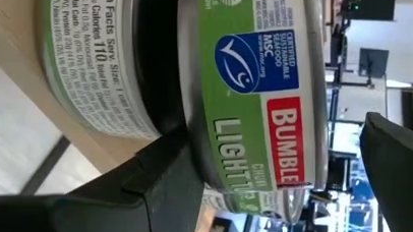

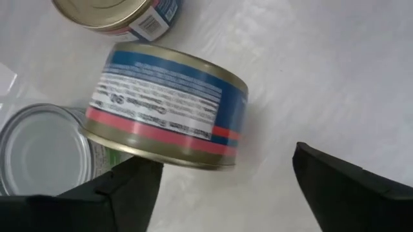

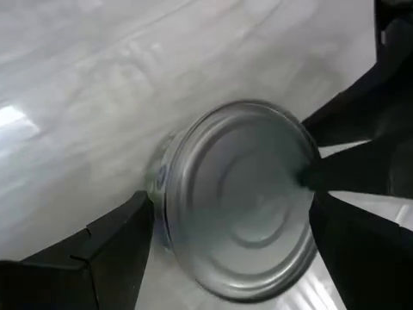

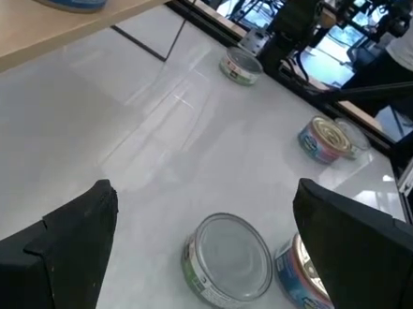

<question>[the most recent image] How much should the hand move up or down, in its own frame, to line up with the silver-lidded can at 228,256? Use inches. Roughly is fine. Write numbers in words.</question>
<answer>down six inches</answer>
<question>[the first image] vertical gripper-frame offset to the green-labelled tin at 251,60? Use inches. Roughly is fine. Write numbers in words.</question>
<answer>up one inch</answer>
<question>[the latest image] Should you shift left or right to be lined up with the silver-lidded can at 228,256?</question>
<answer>right</answer>
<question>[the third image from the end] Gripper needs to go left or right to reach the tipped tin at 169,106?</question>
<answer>left</answer>
